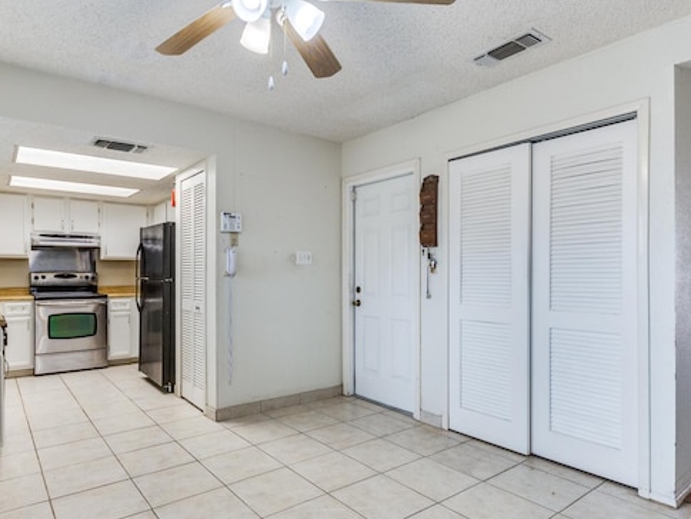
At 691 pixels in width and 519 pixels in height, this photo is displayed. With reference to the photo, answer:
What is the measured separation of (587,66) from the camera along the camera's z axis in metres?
2.86

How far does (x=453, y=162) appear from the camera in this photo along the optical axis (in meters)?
3.57

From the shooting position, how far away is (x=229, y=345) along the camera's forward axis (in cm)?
371

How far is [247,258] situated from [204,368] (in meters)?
1.04

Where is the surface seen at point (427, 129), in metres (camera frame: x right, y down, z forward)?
(0.66, -1.07, 3.77)

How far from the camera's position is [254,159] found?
3.93 meters

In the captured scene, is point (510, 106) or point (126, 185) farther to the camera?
point (126, 185)

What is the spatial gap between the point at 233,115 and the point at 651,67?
112 inches

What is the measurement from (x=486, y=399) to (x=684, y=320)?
1.31 metres

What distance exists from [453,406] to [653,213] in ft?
6.19

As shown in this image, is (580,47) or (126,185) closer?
(580,47)

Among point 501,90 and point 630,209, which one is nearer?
point 630,209

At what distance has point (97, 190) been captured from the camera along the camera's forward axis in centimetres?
540

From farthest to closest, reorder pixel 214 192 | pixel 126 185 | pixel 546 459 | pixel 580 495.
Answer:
pixel 126 185 → pixel 214 192 → pixel 546 459 → pixel 580 495

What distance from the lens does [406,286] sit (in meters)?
3.96

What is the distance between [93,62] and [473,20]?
2.27m

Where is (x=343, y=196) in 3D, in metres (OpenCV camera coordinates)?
(-0.04, -0.63, 4.52)

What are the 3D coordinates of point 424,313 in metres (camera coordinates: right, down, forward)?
(0.64, 0.45, 3.73)

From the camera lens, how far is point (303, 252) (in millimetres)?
4230

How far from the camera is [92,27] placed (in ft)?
7.68

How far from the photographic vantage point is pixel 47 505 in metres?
2.22

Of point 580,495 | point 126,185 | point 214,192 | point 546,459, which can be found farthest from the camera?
point 126,185

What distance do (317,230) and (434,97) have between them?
1599 millimetres
